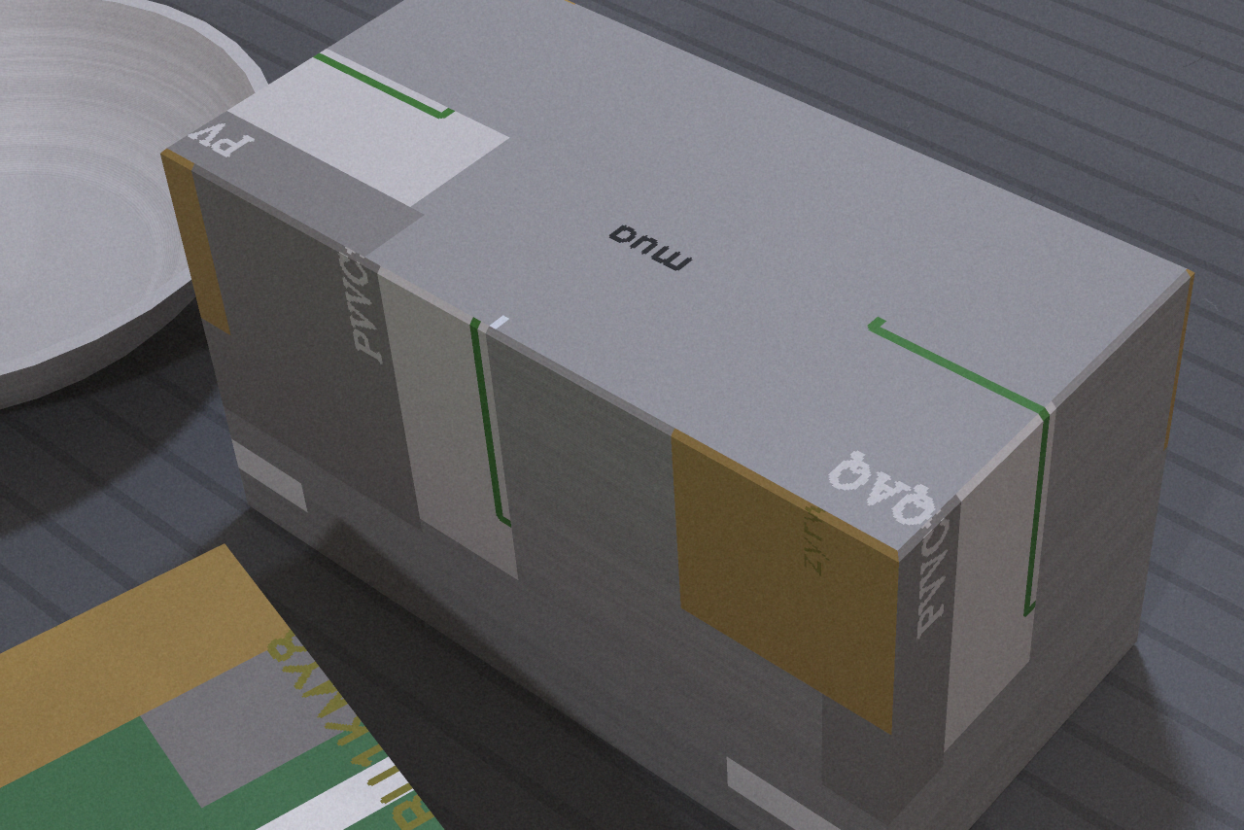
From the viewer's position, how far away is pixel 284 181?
308 millimetres

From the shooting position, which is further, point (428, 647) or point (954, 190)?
point (428, 647)

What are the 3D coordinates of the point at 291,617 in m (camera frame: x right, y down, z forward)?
(-0.053, 0.032, 0.347)

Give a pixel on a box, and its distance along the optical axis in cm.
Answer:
(689,402), 26.9 cm

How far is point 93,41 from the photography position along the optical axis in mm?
433

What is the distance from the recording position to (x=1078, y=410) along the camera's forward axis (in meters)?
0.272

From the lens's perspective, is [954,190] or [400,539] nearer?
[954,190]

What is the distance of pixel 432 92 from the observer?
322 millimetres

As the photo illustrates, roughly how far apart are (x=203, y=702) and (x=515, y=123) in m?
0.093

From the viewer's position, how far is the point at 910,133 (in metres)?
0.432

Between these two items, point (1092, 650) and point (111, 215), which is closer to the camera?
point (1092, 650)

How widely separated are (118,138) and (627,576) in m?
0.187

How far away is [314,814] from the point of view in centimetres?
27.5

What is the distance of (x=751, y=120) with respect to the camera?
12.28 inches

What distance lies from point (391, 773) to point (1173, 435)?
15.6 cm

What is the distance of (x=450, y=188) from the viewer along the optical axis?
0.998ft

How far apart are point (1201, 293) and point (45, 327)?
21.0 cm

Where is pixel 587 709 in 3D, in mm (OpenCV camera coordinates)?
(-5, 44, 323)
